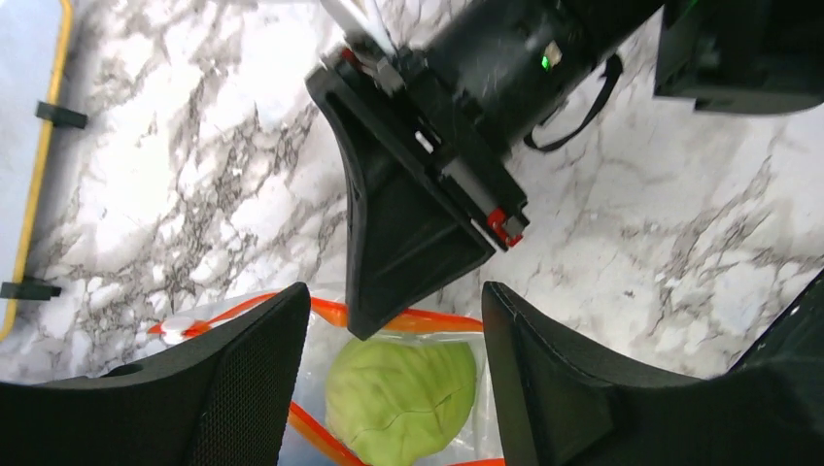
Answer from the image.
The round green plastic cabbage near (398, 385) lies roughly 9.8 centimeters from the fingertips.
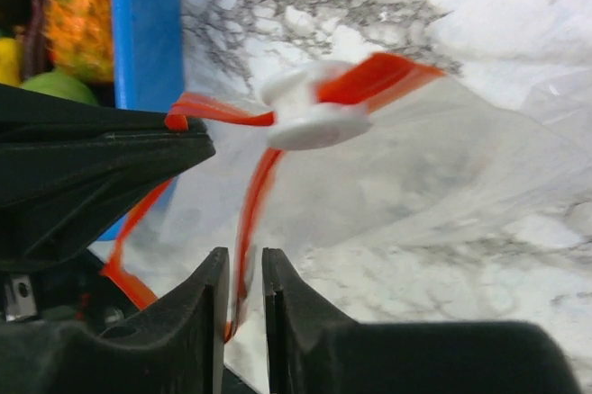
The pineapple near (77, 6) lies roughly 32.9 centimeters from the fingertips.
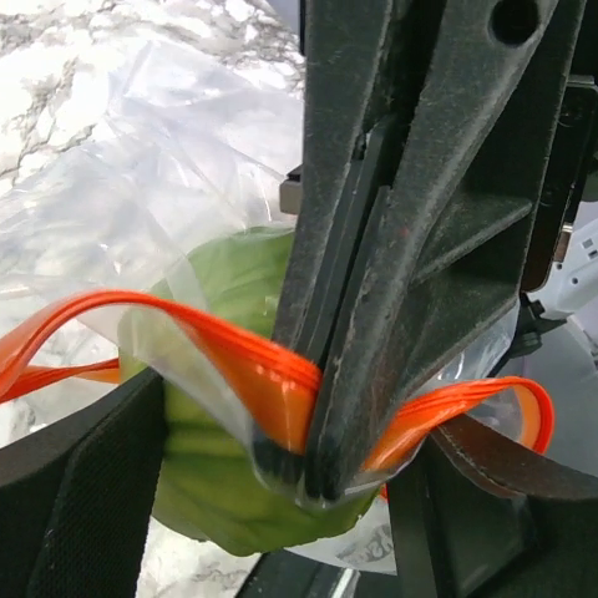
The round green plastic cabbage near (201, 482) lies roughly 3.7 centimeters from the fingertips.
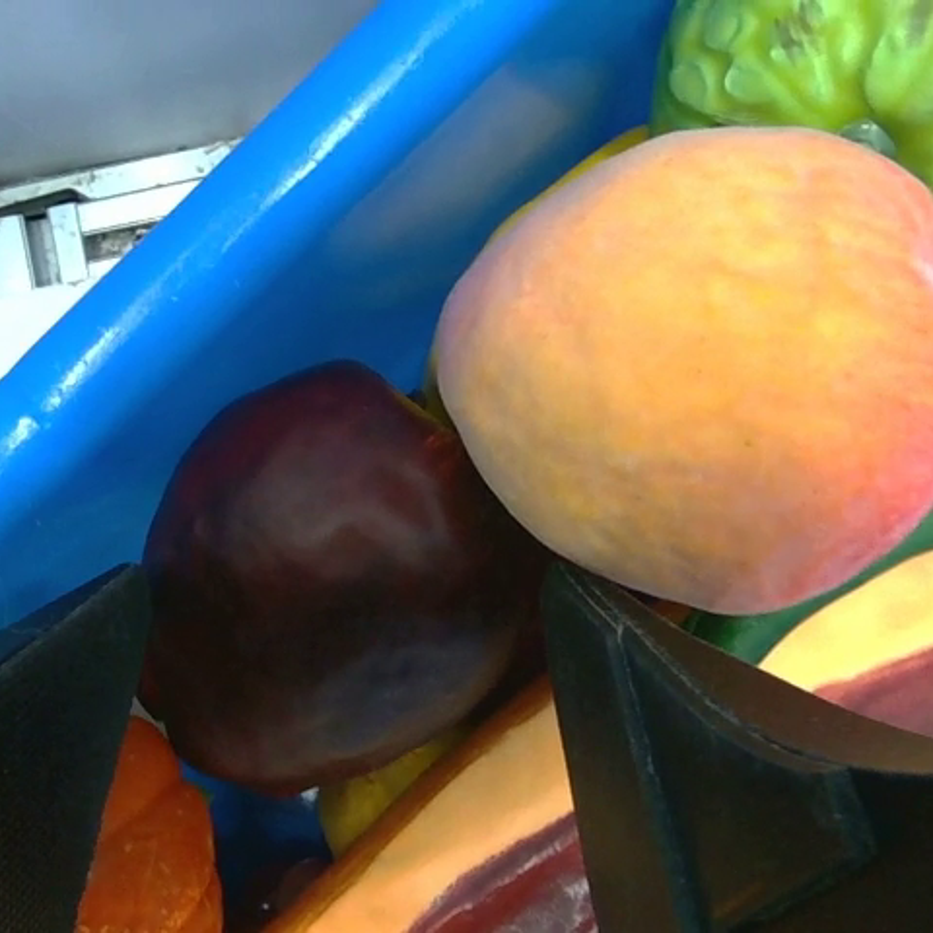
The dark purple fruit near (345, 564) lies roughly 2.3 centimeters from the fingertips.
